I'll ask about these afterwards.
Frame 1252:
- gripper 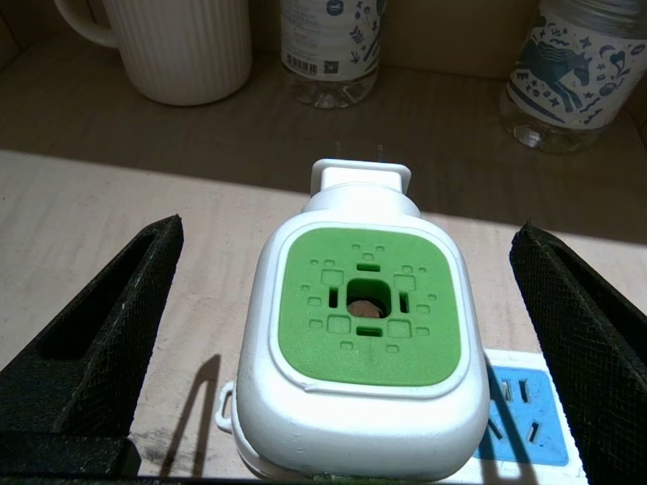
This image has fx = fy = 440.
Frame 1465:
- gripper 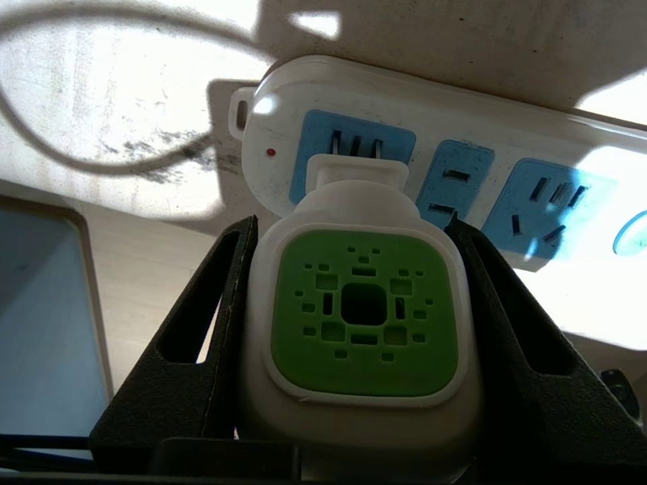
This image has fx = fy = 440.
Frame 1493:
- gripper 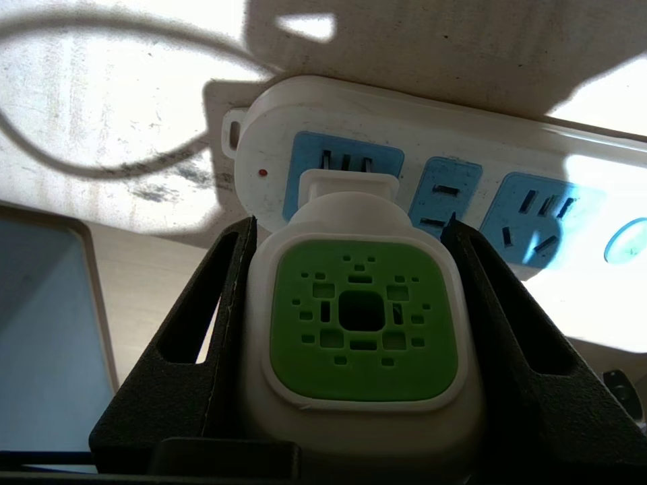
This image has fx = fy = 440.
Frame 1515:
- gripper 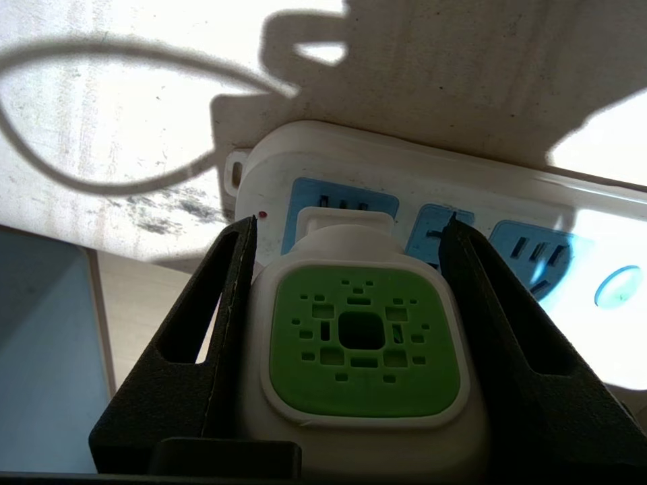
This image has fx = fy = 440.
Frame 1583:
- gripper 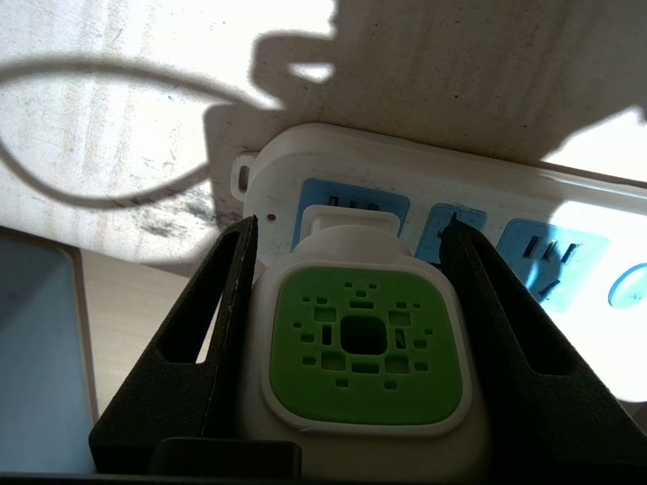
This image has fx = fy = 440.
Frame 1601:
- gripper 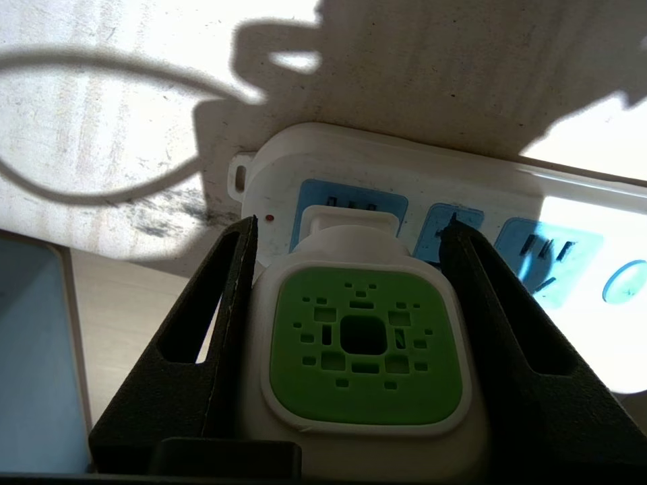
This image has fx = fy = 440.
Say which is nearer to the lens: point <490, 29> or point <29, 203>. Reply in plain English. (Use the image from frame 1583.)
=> Of the two, point <490, 29> and point <29, 203>, the one nearest the camera is point <490, 29>.
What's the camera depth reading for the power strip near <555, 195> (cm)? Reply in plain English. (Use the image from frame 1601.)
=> The distance from the camera to the power strip near <555, 195> is 14.9cm.
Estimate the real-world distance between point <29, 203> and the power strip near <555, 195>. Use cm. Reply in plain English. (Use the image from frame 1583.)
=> Taking depth into account, point <29, 203> and the power strip near <555, 195> are 21.5cm apart.
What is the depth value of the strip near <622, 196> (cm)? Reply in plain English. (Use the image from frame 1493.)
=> The estimated depth of the strip near <622, 196> from the camera is 15.6cm.
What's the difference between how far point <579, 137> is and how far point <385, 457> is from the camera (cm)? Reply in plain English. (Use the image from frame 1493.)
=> The front-to-back separation from point <385, 457> back to point <579, 137> is 8.4cm.
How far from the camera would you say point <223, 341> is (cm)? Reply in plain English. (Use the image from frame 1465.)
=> The estimated depth of point <223, 341> from the camera is 8.4cm.
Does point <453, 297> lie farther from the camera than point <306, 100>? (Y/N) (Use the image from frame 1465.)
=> N.
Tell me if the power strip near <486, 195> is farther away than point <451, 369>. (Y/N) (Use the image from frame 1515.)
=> Y.
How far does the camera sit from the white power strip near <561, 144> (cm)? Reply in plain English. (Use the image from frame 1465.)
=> In camera coordinates, the white power strip near <561, 144> has a depth of 16.5cm.
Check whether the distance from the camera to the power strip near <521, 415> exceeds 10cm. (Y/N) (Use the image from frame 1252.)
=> Y.
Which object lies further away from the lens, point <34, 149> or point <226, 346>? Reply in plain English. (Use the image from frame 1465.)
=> As for point <34, 149> and point <226, 346>, the farther away is point <34, 149>.
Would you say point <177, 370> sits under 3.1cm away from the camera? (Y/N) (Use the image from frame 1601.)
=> N.
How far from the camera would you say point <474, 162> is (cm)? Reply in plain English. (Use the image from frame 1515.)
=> Looking through the camera, point <474, 162> is about 16.1cm away.
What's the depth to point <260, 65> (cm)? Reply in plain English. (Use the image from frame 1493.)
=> Along the camera's viewing axis, point <260, 65> is 16.1cm out.
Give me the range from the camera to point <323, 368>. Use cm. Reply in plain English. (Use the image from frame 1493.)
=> Looking through the camera, point <323, 368> is about 8.0cm away.
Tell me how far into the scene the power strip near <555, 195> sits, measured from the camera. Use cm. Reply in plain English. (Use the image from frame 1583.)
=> Along the camera's viewing axis, the power strip near <555, 195> is 14.7cm out.
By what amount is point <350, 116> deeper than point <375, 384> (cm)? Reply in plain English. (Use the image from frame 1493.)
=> The camera's distance to point <350, 116> is greater than its distance to point <375, 384> by 7.2cm.
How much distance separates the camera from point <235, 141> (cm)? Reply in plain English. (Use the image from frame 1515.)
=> Along the camera's viewing axis, point <235, 141> is 17.4cm out.
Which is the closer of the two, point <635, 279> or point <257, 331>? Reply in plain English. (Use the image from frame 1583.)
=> Depth-wise, of point <635, 279> and point <257, 331>, the nearer is point <257, 331>.
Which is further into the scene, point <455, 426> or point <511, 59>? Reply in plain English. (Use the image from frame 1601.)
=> Comparing point <455, 426> with point <511, 59>, the object at greater depth is point <511, 59>.
